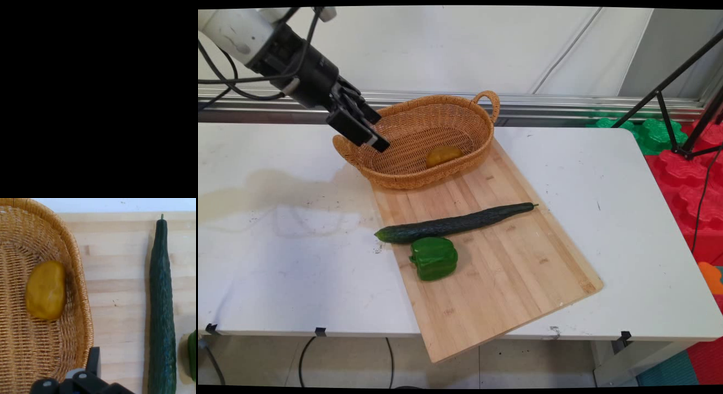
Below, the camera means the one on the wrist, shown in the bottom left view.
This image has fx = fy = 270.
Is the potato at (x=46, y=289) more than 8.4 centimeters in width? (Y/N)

N

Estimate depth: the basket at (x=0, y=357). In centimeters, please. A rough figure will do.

41 centimeters

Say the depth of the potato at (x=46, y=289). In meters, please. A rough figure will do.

0.39 meters

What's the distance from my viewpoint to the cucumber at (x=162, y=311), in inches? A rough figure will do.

17 inches

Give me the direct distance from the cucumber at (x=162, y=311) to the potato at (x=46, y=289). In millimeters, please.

179 millimeters

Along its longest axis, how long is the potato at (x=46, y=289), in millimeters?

87 millimeters

